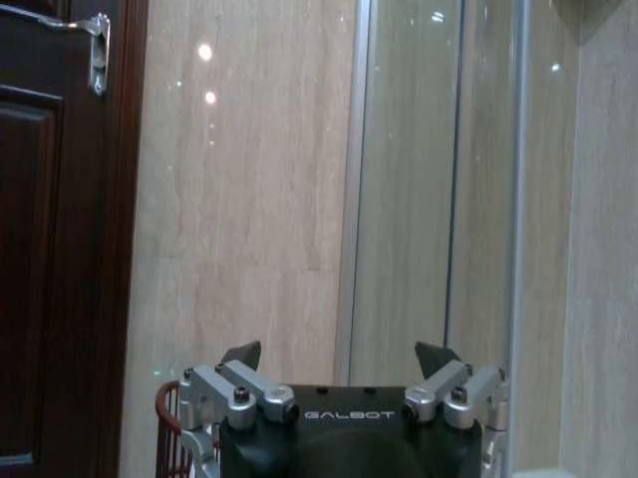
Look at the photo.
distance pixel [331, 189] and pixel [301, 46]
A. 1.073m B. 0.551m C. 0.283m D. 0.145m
C

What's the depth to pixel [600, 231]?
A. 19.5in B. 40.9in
B

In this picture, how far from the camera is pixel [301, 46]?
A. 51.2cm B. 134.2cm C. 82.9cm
C

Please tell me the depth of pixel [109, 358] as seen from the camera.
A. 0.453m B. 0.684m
B

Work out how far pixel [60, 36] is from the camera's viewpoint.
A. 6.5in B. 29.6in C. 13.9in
B

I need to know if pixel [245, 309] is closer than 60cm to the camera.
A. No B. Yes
A

